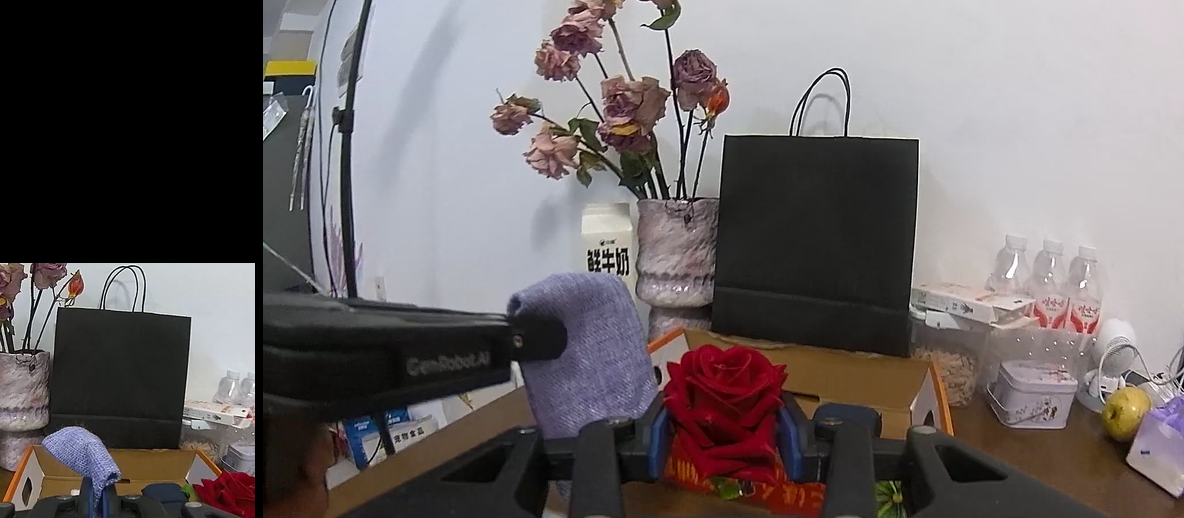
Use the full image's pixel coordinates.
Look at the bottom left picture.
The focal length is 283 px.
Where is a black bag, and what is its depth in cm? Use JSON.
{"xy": [122, 378], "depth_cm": 51.5}
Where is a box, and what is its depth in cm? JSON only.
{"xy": [190, 470], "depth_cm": 53.8}
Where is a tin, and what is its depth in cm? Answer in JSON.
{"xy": [248, 460], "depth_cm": 53.6}
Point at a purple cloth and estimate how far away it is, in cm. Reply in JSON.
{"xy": [84, 454], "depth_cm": 16.2}
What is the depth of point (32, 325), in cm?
58.7
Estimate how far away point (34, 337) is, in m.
0.59
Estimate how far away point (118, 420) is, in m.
0.53
